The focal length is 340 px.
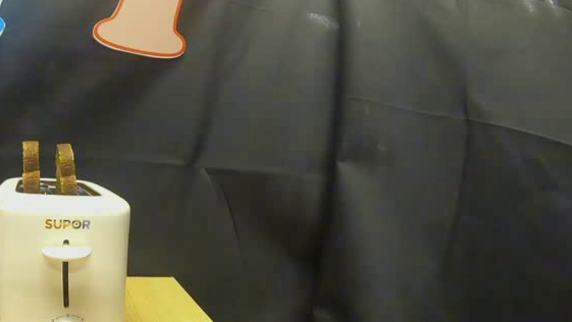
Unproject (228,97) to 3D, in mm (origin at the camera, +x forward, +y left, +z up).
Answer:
(549, 91, 125)

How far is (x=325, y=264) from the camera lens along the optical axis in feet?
1.510

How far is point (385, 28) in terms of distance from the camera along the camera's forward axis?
49.9cm

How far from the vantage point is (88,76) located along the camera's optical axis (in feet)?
1.324

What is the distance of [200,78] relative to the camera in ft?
1.750

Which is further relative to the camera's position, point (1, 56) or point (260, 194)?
point (260, 194)

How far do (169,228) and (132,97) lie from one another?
0.250 m

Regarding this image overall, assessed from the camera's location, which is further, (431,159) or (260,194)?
(260,194)

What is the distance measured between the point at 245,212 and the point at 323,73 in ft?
0.975

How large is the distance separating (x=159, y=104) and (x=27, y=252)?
1.170 ft

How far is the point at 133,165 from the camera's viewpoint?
1.511ft

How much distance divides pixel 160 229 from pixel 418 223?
1.279ft

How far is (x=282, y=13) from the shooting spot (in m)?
0.588

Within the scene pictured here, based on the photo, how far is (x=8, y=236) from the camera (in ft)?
0.562

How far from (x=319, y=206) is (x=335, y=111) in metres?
0.171

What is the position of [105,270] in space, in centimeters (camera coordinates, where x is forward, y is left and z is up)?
(22.1, 14.4, -9.8)

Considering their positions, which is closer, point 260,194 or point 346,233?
point 346,233

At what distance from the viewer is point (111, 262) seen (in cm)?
22.7

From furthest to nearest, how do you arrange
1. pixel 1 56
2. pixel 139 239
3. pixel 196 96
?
1. pixel 196 96
2. pixel 139 239
3. pixel 1 56

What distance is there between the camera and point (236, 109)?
0.546 meters

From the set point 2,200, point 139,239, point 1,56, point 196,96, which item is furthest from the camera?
point 196,96

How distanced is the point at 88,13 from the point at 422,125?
50.9 centimetres

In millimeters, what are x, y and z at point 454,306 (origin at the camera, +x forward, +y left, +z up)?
(335, -223, -181)
